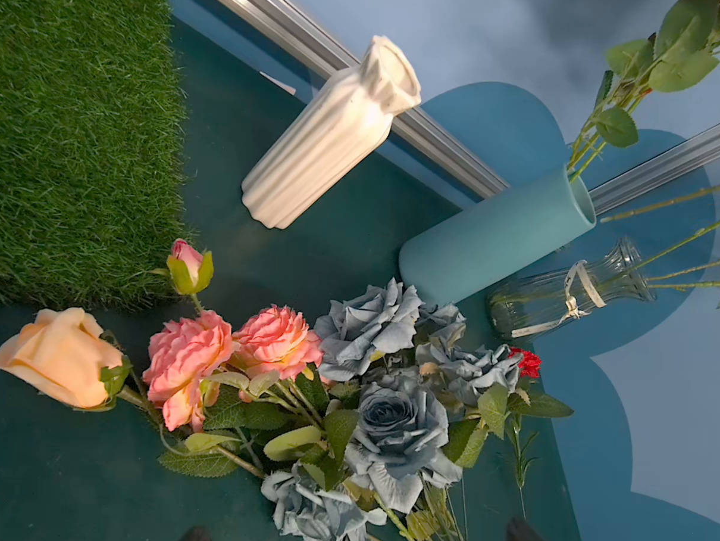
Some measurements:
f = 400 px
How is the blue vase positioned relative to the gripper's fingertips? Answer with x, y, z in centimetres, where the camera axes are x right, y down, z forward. (14.8, -11.2, 32.9)
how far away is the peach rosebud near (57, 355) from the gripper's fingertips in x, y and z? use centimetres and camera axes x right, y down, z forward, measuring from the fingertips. (-15.3, -2.4, 10.9)
